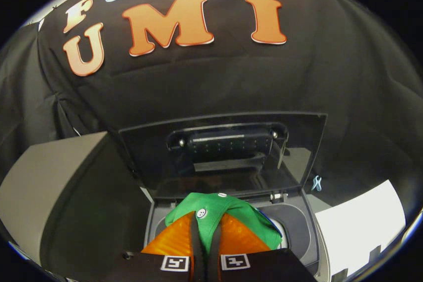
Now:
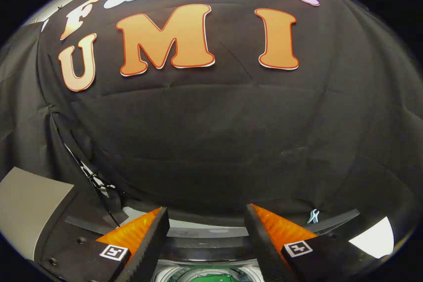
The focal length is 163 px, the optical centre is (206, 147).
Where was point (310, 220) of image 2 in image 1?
[313, 187]
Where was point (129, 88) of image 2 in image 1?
[138, 66]
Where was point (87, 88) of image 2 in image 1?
[96, 71]
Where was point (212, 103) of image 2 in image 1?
[214, 73]
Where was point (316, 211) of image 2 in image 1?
[318, 178]
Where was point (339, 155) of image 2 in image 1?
[333, 120]
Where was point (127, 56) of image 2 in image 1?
[135, 39]
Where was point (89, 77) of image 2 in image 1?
[98, 60]
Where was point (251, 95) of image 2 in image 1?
[247, 65]
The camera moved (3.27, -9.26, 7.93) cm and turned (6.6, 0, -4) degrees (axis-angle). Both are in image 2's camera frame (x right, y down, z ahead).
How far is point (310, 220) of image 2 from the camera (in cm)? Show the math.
In image 1: (313, 187)
Lens distortion: too large to triangulate
Depth: about 87.1 cm
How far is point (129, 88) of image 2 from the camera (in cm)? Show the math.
In image 1: (138, 66)
Lens distortion: too large to triangulate
Depth: about 57.4 cm
